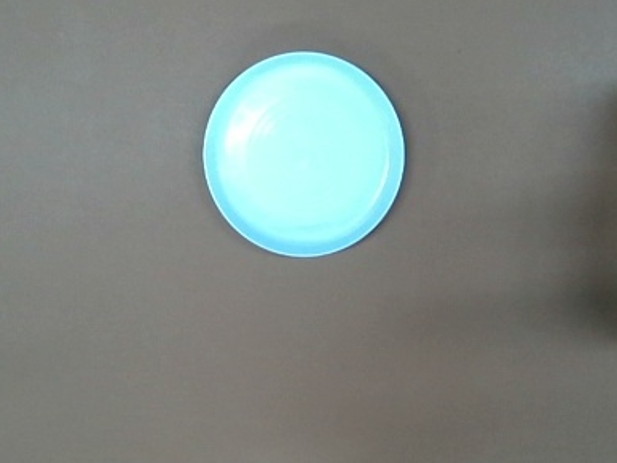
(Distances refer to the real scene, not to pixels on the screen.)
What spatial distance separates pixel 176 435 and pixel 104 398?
8.3 centimetres

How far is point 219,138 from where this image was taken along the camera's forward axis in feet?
1.91

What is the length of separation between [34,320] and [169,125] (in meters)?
0.24

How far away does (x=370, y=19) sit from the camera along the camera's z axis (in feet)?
1.89

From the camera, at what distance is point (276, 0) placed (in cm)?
57.9

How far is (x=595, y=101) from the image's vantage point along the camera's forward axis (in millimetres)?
573

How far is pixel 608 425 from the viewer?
23.94 inches

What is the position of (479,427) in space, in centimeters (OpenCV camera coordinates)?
(17.5, 20.0, 61.6)

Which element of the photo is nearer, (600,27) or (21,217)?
(600,27)

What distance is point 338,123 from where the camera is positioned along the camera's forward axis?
582 millimetres

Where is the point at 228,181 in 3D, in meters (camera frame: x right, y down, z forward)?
(-0.075, -0.047, 0.592)

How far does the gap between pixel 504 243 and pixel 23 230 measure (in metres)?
0.47

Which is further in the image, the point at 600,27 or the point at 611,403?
the point at 611,403

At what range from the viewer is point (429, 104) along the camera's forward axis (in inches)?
22.92

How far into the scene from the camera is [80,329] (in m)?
0.63

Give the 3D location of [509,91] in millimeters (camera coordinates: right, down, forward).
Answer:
(186, -128, 577)

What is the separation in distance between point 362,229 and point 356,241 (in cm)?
1.4

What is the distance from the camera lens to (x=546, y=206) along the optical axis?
587 mm

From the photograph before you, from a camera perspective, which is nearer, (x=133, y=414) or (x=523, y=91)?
(x=523, y=91)

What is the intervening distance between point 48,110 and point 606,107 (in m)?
0.52

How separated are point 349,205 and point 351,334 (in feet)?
0.42
